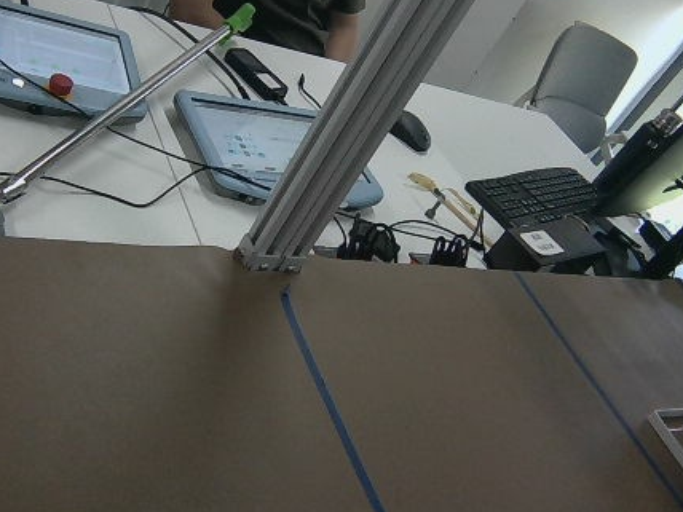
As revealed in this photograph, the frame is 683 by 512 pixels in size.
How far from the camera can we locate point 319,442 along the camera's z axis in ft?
2.064

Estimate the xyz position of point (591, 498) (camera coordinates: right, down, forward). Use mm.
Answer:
(243, 236, 757)

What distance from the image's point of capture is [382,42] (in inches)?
23.25

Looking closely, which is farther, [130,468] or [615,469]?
[615,469]

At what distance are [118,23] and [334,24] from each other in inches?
26.77

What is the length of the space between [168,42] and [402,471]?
0.866 meters

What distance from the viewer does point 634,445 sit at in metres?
0.859

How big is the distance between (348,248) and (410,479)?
1.254 ft

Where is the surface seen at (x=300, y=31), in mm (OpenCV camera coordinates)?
(-92, -513, 1663)

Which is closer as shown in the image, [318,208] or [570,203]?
[318,208]

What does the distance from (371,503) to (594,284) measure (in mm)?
621

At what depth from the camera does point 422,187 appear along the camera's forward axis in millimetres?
1297

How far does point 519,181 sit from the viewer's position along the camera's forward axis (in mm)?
1488

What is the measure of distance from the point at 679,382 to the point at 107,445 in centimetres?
78.6

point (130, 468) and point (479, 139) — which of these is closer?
point (130, 468)

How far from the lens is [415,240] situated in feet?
3.816

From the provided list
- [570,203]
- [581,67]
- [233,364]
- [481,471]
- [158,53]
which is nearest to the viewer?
[233,364]

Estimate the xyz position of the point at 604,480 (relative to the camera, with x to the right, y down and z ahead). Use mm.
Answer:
(266, 228, 788)

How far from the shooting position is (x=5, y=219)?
2.516 feet

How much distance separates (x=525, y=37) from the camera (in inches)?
99.60

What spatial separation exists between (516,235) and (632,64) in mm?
1663

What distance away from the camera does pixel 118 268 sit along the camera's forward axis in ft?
2.134

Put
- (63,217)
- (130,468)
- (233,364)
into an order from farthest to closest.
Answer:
(63,217), (233,364), (130,468)
